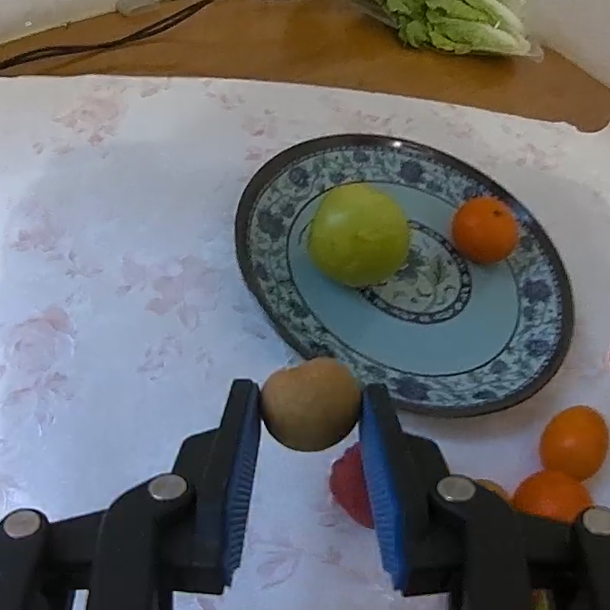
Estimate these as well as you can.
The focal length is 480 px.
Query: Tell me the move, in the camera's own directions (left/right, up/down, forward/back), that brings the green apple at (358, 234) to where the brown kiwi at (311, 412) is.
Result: Left 2.0 centimetres, then down 4.8 centimetres, then back 8.4 centimetres.
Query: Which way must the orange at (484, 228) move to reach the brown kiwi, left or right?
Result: Left.
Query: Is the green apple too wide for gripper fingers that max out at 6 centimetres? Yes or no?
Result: No.
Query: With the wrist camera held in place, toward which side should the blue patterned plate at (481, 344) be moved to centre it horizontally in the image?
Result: Left.
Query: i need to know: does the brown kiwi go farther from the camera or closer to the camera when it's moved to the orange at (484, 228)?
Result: Farther.
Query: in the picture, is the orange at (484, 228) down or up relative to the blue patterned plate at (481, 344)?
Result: Up.
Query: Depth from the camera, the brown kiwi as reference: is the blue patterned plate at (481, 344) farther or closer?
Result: Farther.
